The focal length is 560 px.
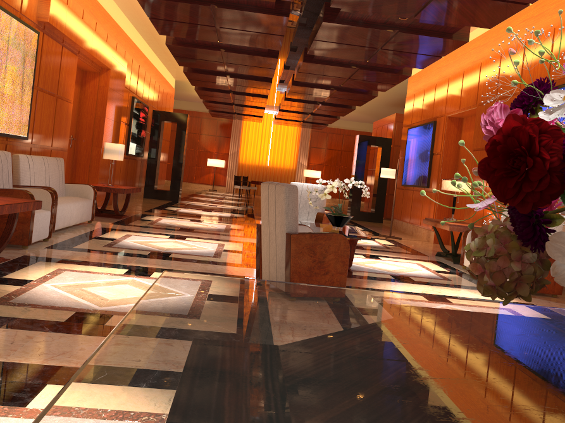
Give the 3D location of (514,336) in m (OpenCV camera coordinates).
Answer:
(0.47, 0.25, 1.13)

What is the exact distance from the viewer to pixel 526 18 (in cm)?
824

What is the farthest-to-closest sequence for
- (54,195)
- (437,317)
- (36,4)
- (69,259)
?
(36,4)
(54,195)
(69,259)
(437,317)

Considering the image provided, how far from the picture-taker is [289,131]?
27.4 m

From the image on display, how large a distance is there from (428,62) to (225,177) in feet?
61.5

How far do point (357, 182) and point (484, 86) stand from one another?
427cm

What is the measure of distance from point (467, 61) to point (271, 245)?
742cm

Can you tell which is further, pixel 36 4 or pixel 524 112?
pixel 36 4

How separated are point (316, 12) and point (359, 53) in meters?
1.49

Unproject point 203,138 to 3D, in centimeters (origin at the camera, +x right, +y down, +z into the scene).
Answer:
(-385, -355, 2730)

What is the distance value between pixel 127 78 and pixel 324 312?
42.0ft

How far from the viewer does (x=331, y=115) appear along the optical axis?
19.5 m

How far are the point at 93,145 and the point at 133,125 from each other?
3203mm

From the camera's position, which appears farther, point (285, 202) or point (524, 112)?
point (285, 202)

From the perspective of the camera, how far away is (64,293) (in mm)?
4156

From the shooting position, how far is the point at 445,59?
38.6 feet

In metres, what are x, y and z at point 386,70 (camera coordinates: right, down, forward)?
(2.04, -2.77, 10.84)

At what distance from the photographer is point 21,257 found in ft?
17.5

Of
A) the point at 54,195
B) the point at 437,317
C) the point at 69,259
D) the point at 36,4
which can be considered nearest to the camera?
the point at 437,317

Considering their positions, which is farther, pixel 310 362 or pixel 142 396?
pixel 310 362

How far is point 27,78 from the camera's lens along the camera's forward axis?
7.28 metres

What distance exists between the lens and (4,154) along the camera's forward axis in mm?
6053

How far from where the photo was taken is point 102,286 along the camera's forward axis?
4.48 meters
